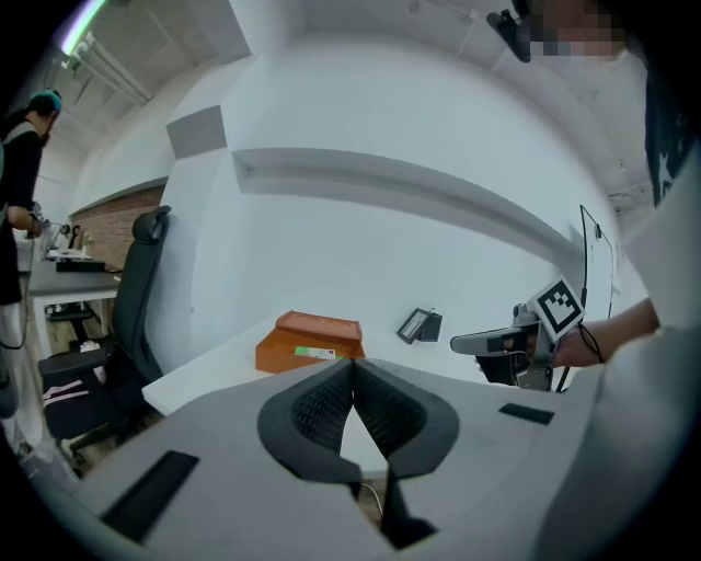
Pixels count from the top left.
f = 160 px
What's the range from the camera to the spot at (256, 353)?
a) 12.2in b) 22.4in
a)
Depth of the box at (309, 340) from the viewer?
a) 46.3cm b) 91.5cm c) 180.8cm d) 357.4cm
a)
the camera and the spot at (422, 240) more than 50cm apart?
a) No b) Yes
b)
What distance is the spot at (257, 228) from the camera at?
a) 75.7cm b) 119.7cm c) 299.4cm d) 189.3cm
a)
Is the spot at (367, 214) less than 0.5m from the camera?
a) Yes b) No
b)
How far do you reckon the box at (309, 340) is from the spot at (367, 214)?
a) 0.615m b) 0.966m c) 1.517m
a)
